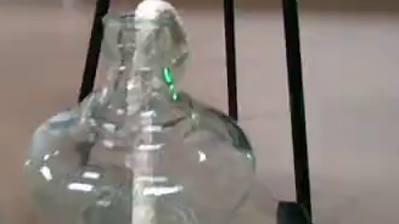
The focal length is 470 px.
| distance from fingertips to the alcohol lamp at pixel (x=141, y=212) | 2.0 centimetres. |
